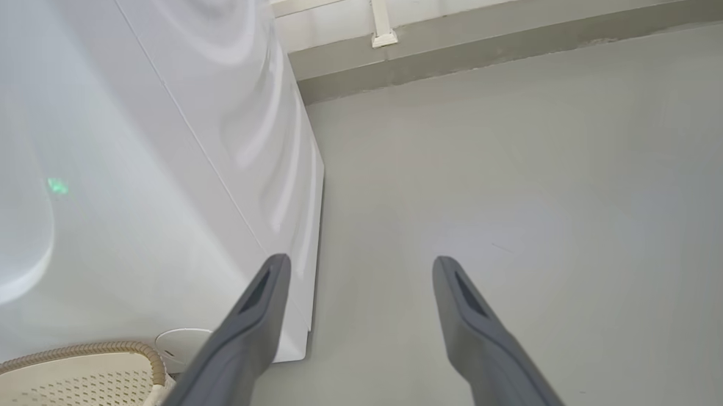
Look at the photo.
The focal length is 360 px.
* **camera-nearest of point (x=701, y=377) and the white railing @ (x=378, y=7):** point (x=701, y=377)
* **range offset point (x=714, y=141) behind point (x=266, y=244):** 15.6 centimetres
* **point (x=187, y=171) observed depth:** 24.1 centimetres
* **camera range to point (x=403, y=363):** 38.5 centimetres
